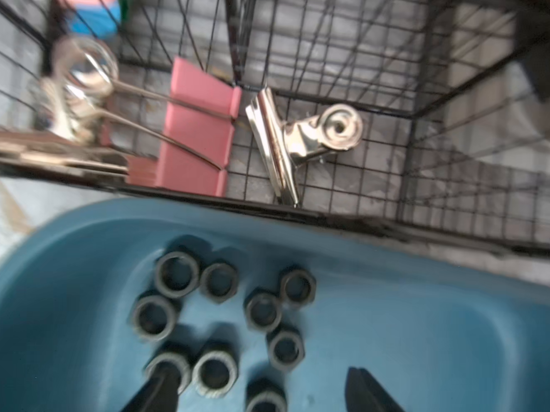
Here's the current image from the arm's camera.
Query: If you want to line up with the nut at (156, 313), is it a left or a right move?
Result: left
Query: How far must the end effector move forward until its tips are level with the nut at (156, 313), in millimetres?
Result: 41 mm
